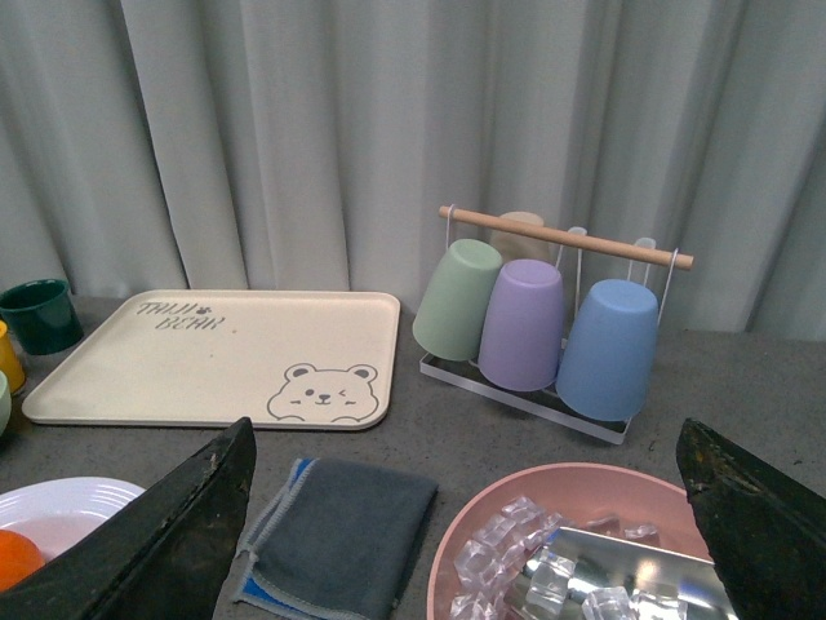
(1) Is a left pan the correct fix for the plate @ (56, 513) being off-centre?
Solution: yes
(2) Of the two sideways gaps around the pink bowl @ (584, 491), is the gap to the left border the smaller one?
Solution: no
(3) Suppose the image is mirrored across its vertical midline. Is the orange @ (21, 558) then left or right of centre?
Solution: right
